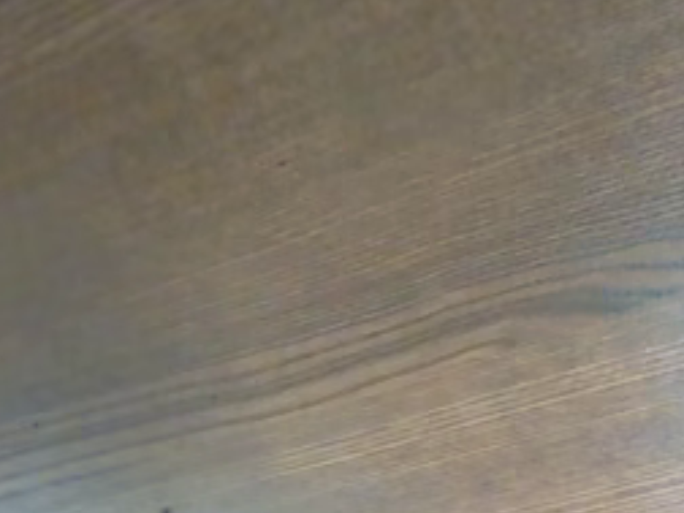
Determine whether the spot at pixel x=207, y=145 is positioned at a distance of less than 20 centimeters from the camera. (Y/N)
N
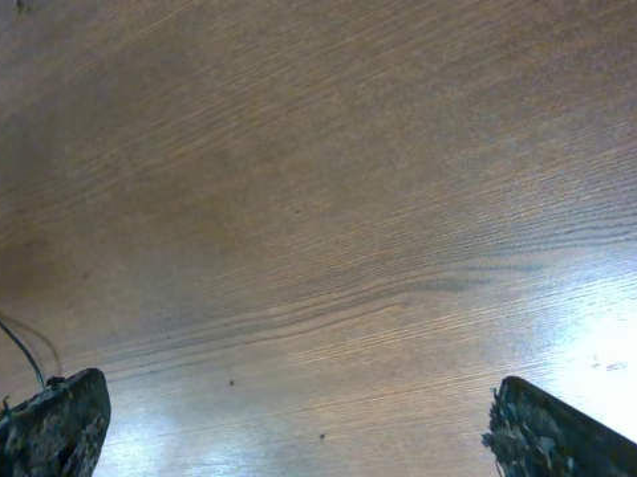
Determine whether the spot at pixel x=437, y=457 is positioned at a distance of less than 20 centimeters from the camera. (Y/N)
N
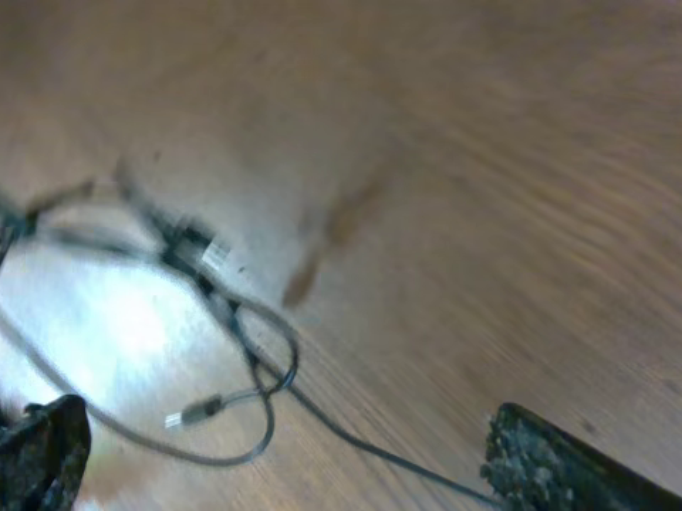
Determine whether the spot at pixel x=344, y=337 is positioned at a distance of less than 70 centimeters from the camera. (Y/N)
Y
